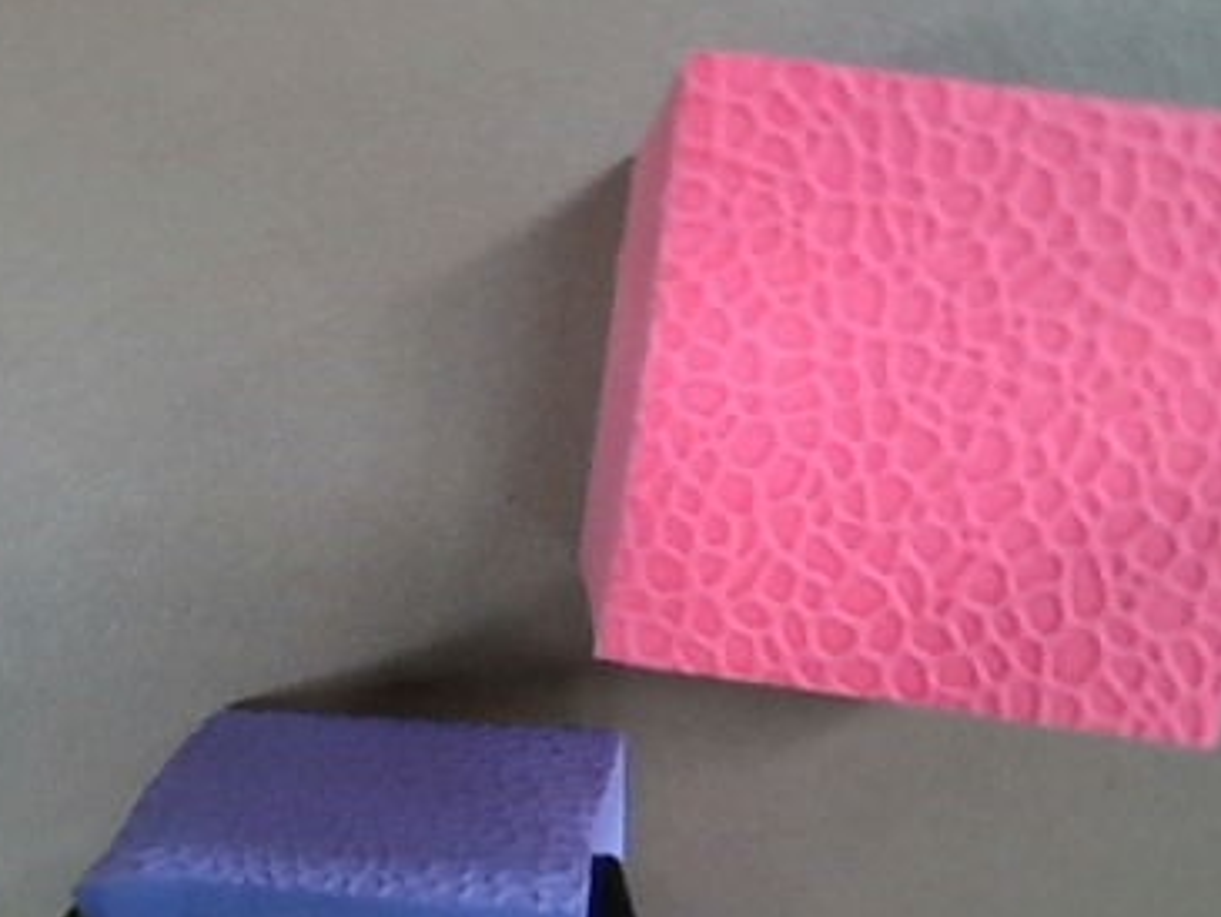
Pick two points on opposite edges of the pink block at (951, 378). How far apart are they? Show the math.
Real size ≈ 5.9 cm
Edges: (905, 701), (993, 88)
Size in the image = √((993 − 905)² + (701 − 88)²) = 619 px
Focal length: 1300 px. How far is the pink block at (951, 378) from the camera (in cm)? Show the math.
Distance from the camera = focal length × real size ÷ size in the image = 1300 × 5.9 ÷ 619 = 12.4 cm
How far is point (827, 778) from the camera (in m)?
0.19
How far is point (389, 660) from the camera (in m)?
0.19
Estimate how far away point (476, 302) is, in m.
0.19
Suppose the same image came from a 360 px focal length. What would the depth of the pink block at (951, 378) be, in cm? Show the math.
Distance from the camera = focal length × real size ÷ size in the image = 360 × 5.9 ÷ 619 = 3.4 cm
